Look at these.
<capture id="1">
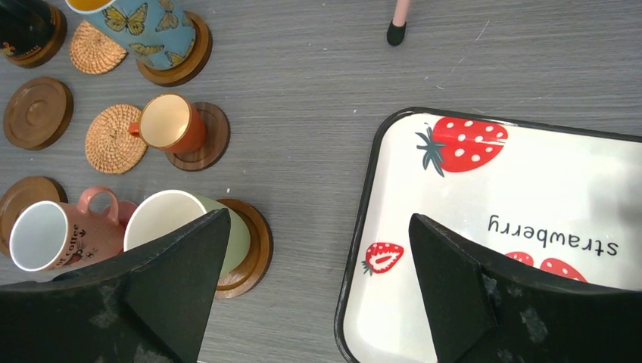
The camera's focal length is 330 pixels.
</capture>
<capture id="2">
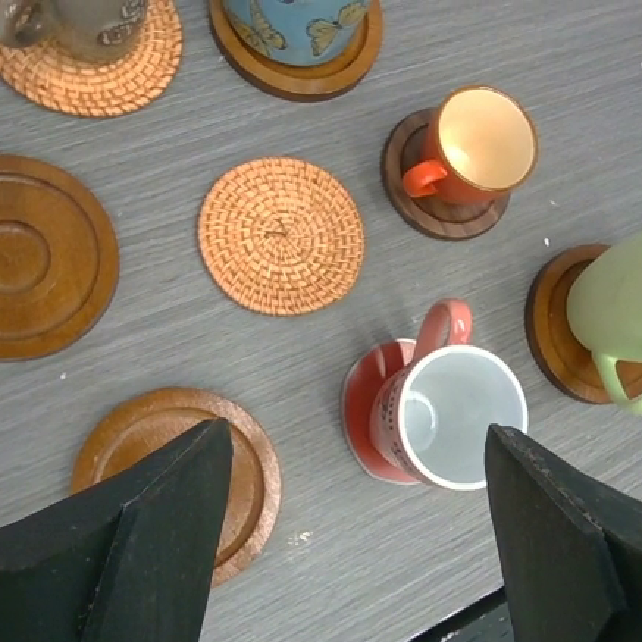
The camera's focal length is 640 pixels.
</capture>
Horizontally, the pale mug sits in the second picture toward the right.
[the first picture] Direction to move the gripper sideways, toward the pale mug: left.
